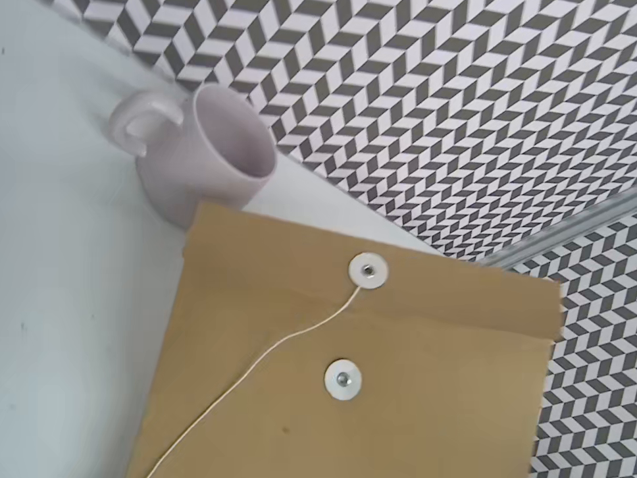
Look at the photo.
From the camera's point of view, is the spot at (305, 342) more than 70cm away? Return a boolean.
false
